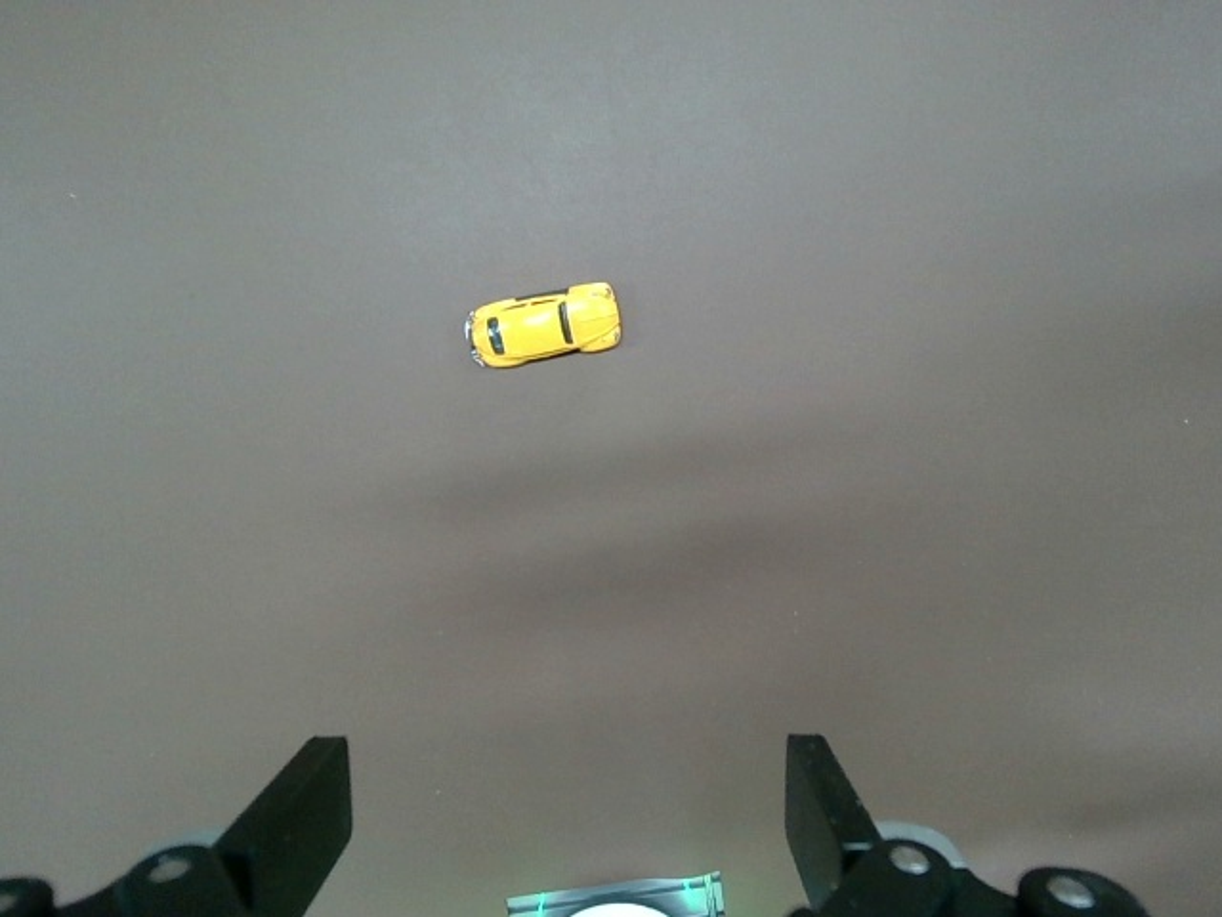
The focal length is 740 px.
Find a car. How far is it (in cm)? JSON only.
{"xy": [575, 319], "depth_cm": 51.7}
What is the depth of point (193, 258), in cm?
52.7
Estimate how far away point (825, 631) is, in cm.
60.6
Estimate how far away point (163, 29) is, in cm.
49.2
